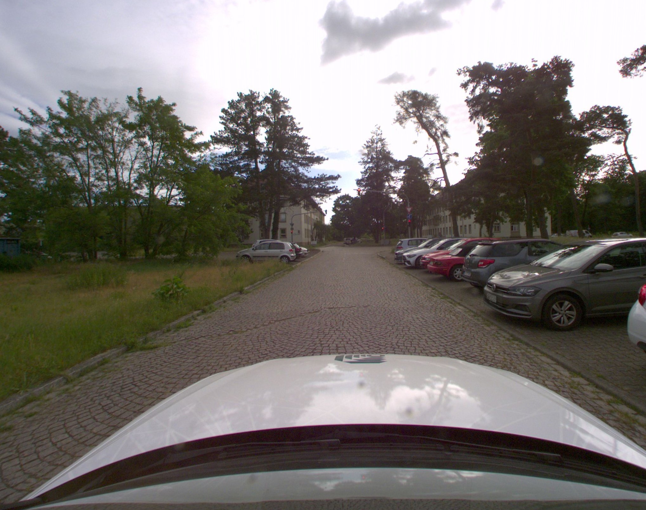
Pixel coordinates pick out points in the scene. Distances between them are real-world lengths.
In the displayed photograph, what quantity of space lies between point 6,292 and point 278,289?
8.28 metres

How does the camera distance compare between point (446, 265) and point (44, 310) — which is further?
point (446, 265)

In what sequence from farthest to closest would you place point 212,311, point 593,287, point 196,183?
1. point 196,183
2. point 212,311
3. point 593,287

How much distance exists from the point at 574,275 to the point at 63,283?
14.2 m

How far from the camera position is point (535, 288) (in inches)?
189

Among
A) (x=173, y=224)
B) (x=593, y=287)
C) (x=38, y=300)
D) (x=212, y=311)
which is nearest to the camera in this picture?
(x=593, y=287)

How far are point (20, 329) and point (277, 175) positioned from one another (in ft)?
108

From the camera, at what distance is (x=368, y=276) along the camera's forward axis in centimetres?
1206

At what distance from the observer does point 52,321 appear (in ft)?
20.1

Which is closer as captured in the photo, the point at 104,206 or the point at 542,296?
the point at 542,296

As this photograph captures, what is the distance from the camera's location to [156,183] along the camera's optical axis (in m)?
17.6

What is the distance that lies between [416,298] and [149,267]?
1367cm

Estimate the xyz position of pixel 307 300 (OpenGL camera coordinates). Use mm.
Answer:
(-342, -1104, -7775)

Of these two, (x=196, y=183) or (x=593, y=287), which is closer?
(x=593, y=287)

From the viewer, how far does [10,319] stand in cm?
662

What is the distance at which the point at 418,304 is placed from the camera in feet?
23.0

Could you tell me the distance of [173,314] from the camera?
22.0 feet

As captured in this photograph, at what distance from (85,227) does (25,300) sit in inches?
368

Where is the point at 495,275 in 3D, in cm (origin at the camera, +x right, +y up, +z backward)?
(345, -41, -581)

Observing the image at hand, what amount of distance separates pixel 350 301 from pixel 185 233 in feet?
51.0

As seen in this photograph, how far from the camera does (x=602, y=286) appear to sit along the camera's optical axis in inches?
182

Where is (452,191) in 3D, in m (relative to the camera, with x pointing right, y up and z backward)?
(9.24, 4.45, -20.59)

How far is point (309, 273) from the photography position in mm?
14051
